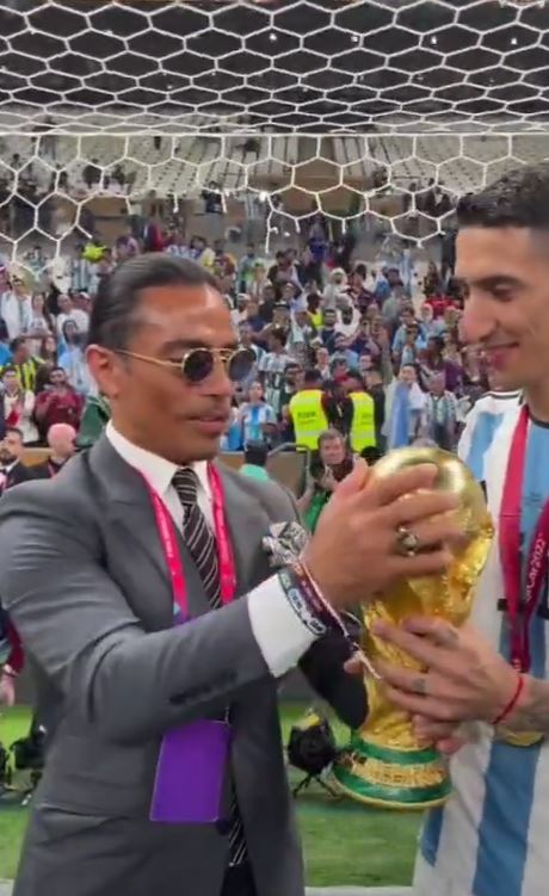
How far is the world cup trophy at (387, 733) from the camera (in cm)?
108.1
